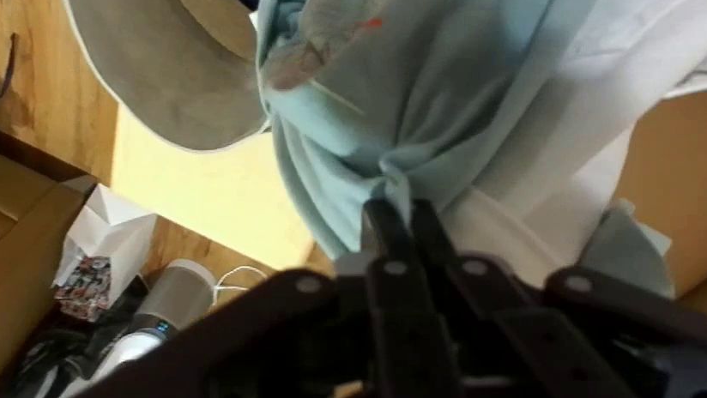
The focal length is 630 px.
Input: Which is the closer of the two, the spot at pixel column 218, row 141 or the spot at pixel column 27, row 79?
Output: spot at pixel column 218, row 141
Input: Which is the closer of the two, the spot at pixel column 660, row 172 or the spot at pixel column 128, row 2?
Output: spot at pixel column 128, row 2
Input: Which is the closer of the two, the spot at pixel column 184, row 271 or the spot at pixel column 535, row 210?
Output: spot at pixel column 535, row 210
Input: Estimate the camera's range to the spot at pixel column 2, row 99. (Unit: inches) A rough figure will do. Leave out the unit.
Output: 78
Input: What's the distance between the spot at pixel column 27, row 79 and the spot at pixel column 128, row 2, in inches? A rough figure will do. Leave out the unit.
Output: 52
